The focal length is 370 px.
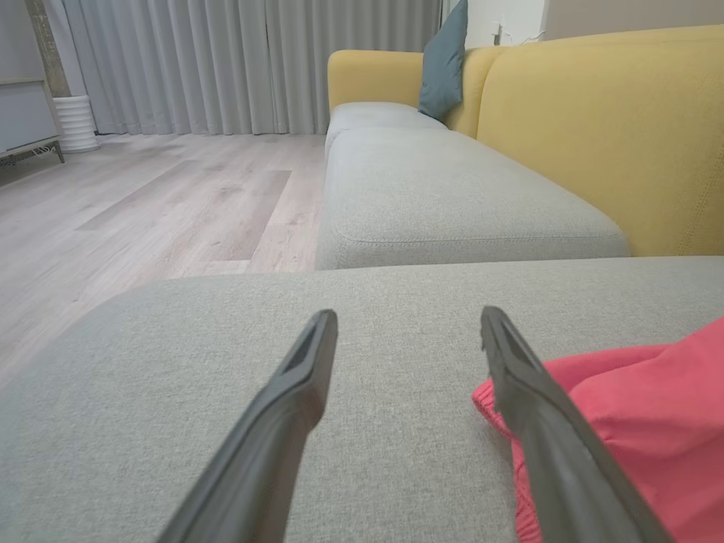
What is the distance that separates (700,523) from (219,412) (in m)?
0.261

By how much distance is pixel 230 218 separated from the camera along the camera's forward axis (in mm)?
1625

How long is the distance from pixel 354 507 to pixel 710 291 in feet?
1.345

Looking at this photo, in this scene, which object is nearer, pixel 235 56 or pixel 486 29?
pixel 486 29

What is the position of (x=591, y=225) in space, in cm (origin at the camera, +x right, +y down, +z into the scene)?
(41.2, -8.3, 62.0)

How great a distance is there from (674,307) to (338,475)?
33.8 cm

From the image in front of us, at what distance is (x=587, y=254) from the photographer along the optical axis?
0.595 m

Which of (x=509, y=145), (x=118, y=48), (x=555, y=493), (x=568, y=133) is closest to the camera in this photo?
(x=555, y=493)

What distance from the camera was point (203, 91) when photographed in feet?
11.173

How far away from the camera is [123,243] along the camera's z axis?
1.423 m

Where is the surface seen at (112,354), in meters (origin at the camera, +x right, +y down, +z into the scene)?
(-0.198, 0.067, 0.311)

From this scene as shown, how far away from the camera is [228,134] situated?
11.699 ft

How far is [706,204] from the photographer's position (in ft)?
1.732

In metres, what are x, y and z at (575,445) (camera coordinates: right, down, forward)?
(0.037, 0.030, 0.058)

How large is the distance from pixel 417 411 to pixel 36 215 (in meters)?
2.062

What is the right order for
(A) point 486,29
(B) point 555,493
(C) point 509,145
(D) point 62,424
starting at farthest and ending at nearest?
1. (A) point 486,29
2. (C) point 509,145
3. (D) point 62,424
4. (B) point 555,493

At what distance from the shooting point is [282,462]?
0.222 feet

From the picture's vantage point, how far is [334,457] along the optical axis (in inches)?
8.15

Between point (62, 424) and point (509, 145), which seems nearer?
point (62, 424)

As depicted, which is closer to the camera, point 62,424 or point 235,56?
point 62,424

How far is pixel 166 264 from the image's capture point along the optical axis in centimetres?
126.8

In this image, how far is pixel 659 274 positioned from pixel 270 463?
1.555 feet

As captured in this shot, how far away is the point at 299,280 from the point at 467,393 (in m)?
0.230
